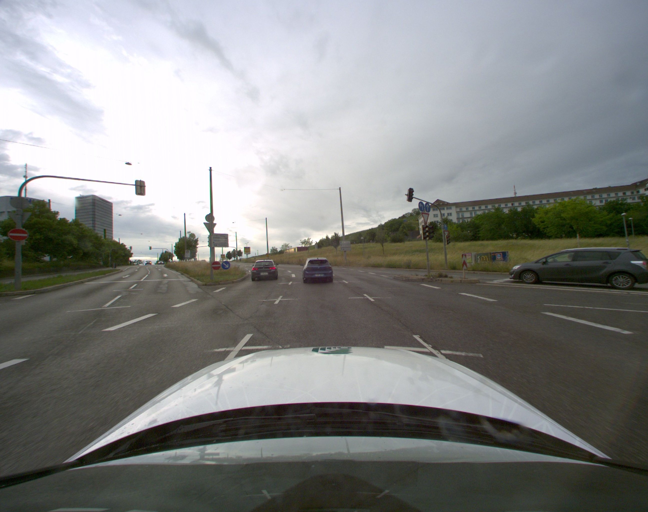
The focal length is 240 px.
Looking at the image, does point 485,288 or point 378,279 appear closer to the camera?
point 485,288

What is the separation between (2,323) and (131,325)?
11.9 ft

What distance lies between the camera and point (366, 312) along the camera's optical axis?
6518 mm

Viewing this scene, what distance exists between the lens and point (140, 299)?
9.68 metres

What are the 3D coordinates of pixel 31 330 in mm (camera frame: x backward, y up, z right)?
(-5518, -1710, -6758)

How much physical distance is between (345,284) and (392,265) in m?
14.6

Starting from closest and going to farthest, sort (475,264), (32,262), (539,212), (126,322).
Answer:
(126,322), (475,264), (32,262), (539,212)

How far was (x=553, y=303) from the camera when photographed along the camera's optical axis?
6.51 metres

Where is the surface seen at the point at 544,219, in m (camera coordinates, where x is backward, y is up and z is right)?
(-52.95, 7.46, 47.26)

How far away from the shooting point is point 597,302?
21.4 ft

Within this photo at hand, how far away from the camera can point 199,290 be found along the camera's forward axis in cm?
1236

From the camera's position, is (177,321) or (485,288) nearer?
(177,321)

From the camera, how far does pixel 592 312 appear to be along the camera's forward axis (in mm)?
5451

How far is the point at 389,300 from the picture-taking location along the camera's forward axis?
7967 millimetres

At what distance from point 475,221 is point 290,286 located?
276 ft

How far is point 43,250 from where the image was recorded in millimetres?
38370

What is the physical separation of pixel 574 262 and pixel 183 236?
68.3 meters

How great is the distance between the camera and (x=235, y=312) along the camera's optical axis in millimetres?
7094

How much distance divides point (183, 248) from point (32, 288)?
5125cm

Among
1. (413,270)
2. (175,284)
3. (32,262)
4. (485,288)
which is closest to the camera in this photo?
(485,288)

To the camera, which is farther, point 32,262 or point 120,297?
point 32,262

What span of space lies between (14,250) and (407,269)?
49.4 metres

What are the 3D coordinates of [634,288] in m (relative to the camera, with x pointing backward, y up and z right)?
(-9.38, -1.28, 11.84)
